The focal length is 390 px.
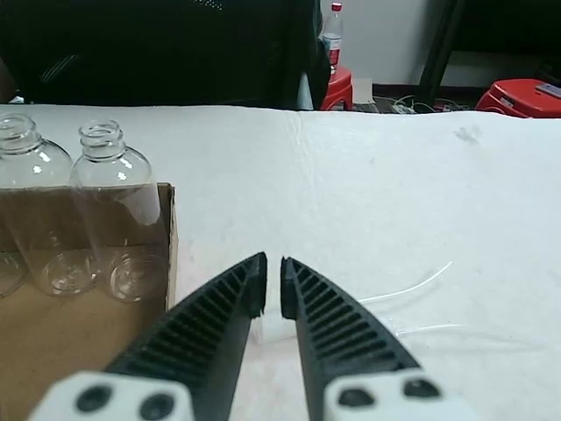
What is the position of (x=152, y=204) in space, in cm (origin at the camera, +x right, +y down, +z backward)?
(-7.6, -0.3, -22.0)

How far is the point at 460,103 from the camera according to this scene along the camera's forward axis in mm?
2066

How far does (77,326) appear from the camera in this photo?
0.233 meters

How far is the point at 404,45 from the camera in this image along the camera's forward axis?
1952 millimetres

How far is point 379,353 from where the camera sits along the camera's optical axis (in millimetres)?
86

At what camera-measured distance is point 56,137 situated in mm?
389

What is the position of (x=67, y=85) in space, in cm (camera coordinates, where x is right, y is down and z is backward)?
(-31.3, -17.6, -55.7)

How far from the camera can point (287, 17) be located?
0.541 m

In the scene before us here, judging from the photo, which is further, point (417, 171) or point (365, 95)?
point (365, 95)

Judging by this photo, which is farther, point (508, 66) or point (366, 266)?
point (508, 66)

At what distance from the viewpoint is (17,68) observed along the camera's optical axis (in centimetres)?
55.7

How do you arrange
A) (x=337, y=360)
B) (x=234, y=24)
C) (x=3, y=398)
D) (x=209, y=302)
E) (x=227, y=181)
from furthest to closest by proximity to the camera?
1. (x=234, y=24)
2. (x=227, y=181)
3. (x=3, y=398)
4. (x=209, y=302)
5. (x=337, y=360)

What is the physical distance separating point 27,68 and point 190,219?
0.428m

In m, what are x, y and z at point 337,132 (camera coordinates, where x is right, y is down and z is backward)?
(0.053, -0.087, -0.440)

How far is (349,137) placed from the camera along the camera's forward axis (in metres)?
0.435

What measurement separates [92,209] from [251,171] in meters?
0.180

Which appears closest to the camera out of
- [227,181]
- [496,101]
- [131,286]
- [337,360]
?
[337,360]

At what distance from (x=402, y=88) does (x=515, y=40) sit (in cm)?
54.4

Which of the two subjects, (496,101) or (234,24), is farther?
(496,101)

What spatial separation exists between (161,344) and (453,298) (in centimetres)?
23.5

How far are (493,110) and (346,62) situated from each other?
2.616 feet

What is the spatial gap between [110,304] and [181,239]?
0.226 ft

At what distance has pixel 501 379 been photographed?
0.231 metres
